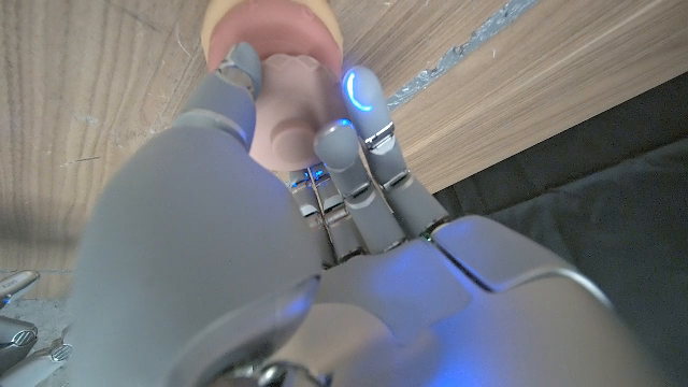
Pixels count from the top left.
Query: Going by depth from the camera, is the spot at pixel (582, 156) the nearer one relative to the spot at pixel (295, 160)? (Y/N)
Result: N
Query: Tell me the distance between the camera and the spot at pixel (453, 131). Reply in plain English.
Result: 28.2 centimeters from the camera.
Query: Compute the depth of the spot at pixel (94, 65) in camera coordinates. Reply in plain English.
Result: Maybe 15.3 centimeters.
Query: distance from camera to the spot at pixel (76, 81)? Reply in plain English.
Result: The depth is 15.9 centimeters.
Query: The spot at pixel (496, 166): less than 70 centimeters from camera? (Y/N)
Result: Y
